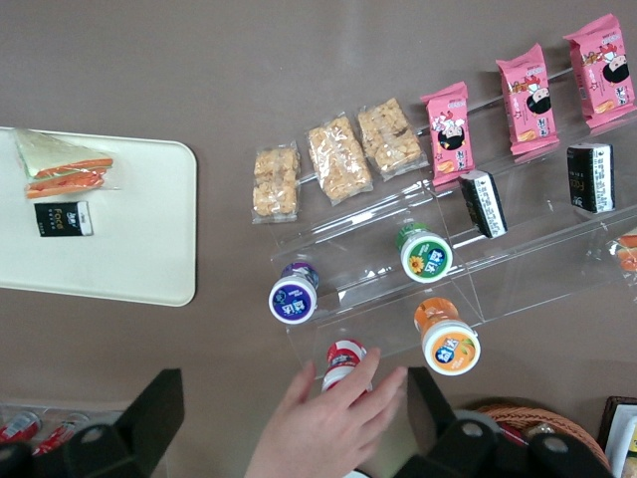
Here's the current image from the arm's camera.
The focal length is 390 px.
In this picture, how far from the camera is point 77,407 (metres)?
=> Roughly 0.696 metres.
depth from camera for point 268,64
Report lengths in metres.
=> Roughly 0.548 metres.
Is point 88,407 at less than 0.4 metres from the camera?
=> No.
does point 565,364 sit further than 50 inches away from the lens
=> No.
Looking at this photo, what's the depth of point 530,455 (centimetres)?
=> Roughly 9.2 centimetres.
